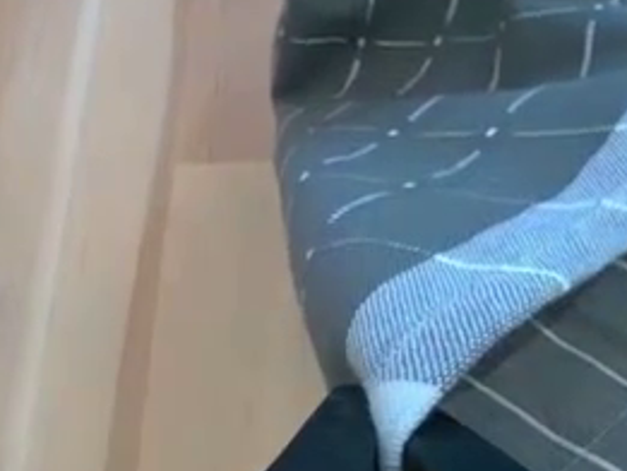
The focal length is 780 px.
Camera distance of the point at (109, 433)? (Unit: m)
0.277 metres
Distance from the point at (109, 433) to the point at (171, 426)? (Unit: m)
0.024 metres
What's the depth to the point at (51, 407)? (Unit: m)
0.285 metres
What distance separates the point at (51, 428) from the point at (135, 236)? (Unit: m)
0.082 metres
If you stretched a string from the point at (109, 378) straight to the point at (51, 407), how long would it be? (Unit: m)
0.025 metres
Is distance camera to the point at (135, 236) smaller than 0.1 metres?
no
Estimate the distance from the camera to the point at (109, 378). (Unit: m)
0.287 metres
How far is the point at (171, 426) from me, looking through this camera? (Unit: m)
0.275 metres
